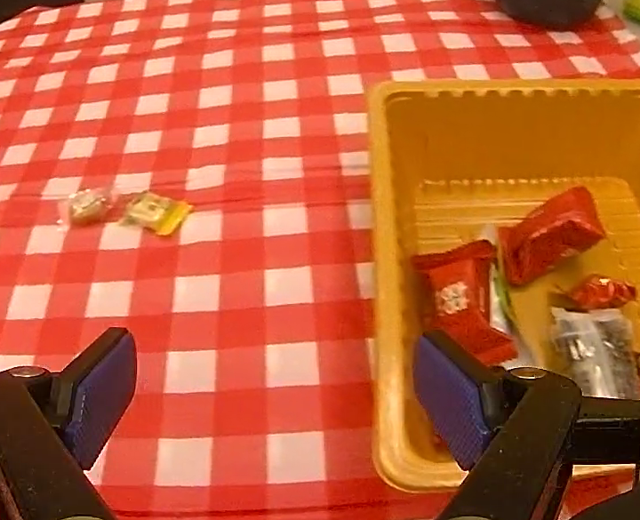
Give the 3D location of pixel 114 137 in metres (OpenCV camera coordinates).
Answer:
(-0.165, -0.097, 0.509)

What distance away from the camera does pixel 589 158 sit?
1.411 ft

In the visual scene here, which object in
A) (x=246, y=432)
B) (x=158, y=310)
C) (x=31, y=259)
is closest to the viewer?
(x=246, y=432)

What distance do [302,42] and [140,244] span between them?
27.5cm

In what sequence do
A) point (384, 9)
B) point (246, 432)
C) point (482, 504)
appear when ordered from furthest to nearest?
point (384, 9) > point (246, 432) > point (482, 504)

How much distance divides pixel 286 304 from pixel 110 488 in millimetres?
145

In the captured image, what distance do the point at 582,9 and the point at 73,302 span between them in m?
0.518

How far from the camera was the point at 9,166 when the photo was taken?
1.612 feet

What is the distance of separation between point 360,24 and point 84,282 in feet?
1.211

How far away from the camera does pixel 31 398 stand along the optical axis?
0.086 m

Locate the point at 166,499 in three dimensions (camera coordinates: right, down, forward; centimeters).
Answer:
(-7.1, 11.6, 30.0)

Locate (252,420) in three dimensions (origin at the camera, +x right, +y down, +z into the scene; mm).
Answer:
(-34, 82, 330)

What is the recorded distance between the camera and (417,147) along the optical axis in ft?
1.408

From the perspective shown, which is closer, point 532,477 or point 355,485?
point 532,477

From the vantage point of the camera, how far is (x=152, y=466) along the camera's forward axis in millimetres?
313

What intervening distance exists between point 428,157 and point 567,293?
0.135m

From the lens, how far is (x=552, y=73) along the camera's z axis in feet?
1.752

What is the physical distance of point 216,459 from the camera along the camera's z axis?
316mm

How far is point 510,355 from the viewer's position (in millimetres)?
302

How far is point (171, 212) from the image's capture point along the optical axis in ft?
1.428

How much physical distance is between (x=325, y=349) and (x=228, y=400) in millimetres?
59

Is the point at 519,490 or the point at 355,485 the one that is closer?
the point at 519,490

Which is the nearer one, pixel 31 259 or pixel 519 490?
pixel 519 490
